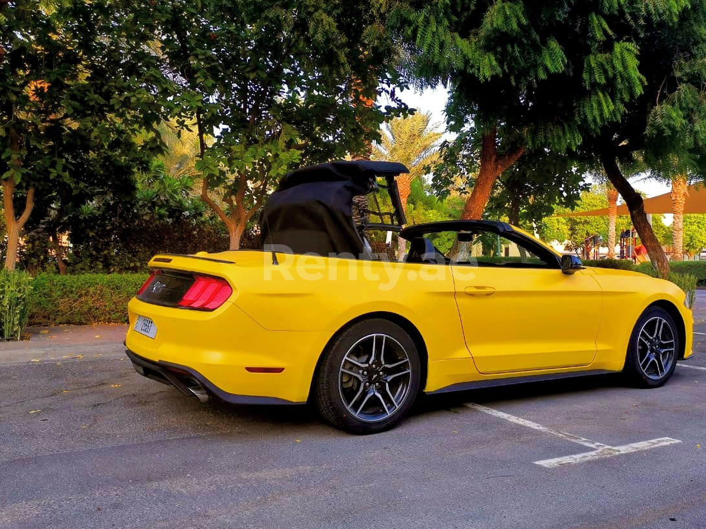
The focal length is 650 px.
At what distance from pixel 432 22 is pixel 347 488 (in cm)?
640

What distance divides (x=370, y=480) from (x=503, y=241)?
11.7ft

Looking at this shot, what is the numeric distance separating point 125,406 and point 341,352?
2.04 m

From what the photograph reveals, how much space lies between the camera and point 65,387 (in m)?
5.92

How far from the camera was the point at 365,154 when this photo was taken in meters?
11.5

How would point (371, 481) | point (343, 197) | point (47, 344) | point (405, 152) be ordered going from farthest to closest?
point (405, 152) > point (47, 344) > point (343, 197) > point (371, 481)

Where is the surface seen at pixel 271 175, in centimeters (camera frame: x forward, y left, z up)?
(980, 123, 134)

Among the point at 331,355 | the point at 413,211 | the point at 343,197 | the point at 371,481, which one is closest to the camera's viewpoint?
the point at 371,481

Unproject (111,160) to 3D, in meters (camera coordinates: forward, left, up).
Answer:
(11.19, 4.14, 1.79)

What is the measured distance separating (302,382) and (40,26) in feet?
27.0

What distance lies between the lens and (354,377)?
14.3ft

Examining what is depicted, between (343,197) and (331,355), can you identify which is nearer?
(331,355)

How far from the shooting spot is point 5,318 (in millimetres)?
8247

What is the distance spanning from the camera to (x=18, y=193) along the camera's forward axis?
1116 cm

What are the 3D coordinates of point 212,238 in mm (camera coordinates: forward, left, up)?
(13055, 2829, 518)

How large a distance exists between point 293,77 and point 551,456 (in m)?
8.26

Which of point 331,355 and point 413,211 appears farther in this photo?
point 413,211

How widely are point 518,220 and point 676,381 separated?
401 inches

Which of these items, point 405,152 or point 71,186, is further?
point 405,152

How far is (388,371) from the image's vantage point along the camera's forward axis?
176 inches

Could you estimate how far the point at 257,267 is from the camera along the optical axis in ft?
13.9

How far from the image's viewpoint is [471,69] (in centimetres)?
829

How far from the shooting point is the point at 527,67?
27.8ft
